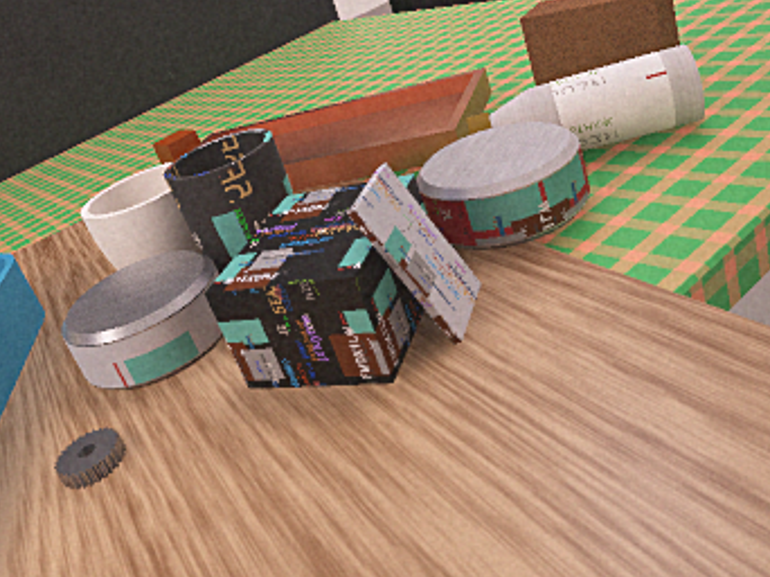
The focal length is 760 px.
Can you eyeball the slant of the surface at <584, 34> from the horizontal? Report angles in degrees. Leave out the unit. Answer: 90
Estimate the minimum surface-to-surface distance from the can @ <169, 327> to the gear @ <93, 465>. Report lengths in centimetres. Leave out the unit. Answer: 3.3
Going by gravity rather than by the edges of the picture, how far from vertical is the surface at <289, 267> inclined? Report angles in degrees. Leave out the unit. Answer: 90
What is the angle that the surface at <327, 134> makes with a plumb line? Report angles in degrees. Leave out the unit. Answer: 89
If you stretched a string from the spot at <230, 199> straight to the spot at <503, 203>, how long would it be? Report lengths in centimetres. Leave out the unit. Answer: 14.1
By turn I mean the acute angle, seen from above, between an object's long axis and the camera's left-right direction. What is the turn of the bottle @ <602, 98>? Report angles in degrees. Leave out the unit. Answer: 4
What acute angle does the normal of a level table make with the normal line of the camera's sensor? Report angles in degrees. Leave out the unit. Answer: 62
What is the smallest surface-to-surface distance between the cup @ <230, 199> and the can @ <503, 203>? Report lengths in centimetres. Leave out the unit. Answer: 7.2
